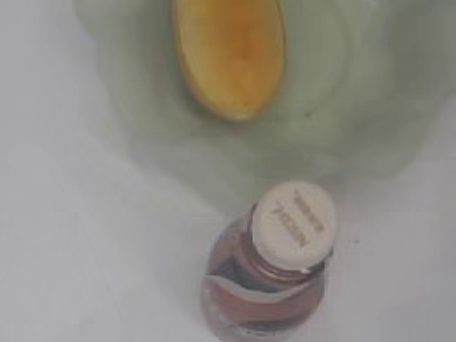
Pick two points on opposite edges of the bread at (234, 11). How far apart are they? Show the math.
Actual span: about 5.4 cm
Opposite edges: (175, 20), (277, 5)
Span in pixels = sqrt((277 - 175)^2 + (20 - 5)^2) = 103 px
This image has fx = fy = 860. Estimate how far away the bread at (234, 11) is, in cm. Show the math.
Distance = focal length * actual span / span in pixels = 860 * 5.4 / 103 = 45.1 cm
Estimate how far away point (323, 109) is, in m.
0.500
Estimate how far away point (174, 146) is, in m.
0.444
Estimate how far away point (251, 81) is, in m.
0.441
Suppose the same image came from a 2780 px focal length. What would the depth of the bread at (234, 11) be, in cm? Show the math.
Distance = focal length * actual span / span in pixels = 2780 * 5.4 / 103 = 145.7 cm
